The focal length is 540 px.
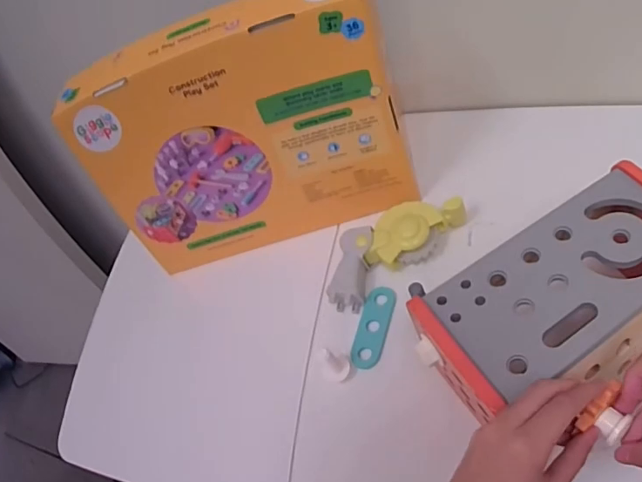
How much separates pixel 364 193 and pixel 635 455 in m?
0.471

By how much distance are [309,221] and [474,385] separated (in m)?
0.396

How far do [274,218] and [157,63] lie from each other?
267 millimetres

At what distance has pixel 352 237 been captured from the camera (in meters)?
0.655

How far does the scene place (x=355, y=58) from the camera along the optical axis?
21.20 inches

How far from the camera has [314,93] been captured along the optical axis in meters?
0.579

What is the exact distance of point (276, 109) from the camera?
1.958ft

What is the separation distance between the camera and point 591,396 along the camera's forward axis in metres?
0.308

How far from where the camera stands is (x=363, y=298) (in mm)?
643

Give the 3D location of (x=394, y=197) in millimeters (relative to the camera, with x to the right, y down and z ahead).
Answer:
(94, -56, 685)

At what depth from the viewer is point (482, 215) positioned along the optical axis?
2.213 ft

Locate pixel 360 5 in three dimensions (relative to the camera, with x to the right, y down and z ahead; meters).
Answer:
(0.026, -0.231, 0.504)

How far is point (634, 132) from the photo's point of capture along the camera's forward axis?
0.617m

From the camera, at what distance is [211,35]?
0.535m

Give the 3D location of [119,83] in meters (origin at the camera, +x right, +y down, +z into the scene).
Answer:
(-0.242, -0.165, 0.565)
